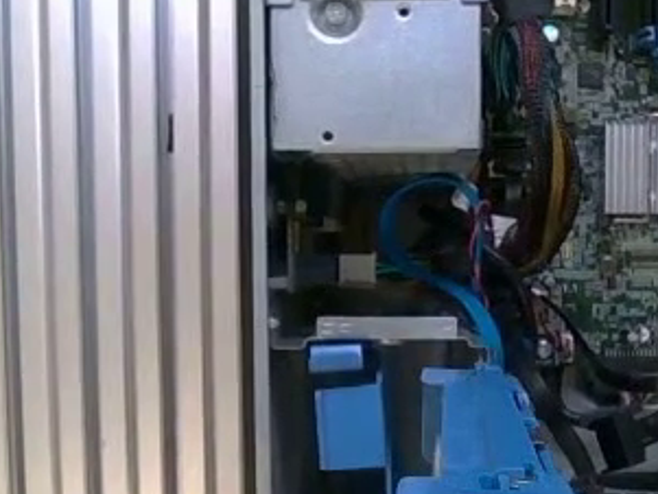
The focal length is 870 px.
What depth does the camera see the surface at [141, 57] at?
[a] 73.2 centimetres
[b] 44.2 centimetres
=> b
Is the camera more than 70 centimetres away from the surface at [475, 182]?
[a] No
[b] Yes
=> a
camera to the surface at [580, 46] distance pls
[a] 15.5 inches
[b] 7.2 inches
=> a
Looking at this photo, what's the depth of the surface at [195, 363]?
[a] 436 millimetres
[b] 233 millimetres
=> a
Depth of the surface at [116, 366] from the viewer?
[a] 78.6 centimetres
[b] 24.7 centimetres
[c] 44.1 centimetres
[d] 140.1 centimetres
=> c
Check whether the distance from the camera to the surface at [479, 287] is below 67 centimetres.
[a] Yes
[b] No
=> a
